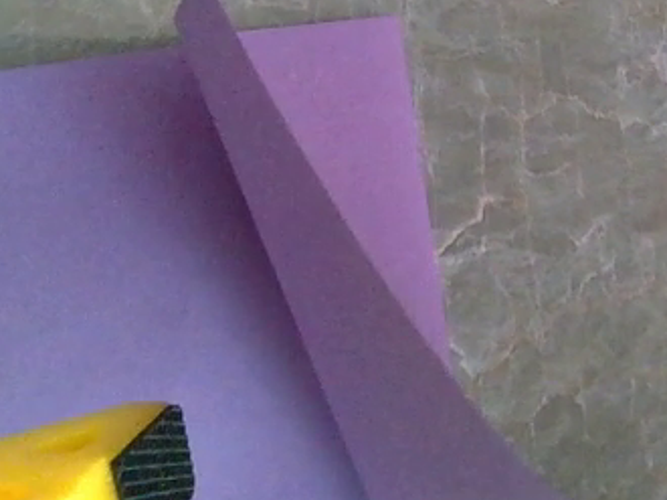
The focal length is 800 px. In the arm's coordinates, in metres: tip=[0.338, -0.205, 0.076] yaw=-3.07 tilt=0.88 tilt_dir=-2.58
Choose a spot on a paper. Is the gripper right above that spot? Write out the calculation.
Paper: at (91, 262)
Spot straight below the gripper: (184, 327)
Error right in the picture: about -0.015 m
Error up in the picture: about 0.014 m
Picture right, in the arm's axes = (cos(yaw), sin(yaw)) = (cos(-3.07), sin(-3.07)) = (-0.997, -0.072)
Picture up, in the arm's axes = (-sin(yaw), cos(yaw)) = (0.072, -0.997)
Move = error right * picture right + error up * picture up = -0.015 * (-0.997, -0.072) + 0.014 * (0.072, -0.997) = (0.016, -0.013) m
Target = tip + move = (0.338, -0.205) + (0.016, -0.013) = (0.354, -0.218) m
Distance to move = sqrt(0.016^2 + (-0.013)^2) = 0.021 m
Lined up (within 0.02 m)? 0.021 >= 0.02, so no
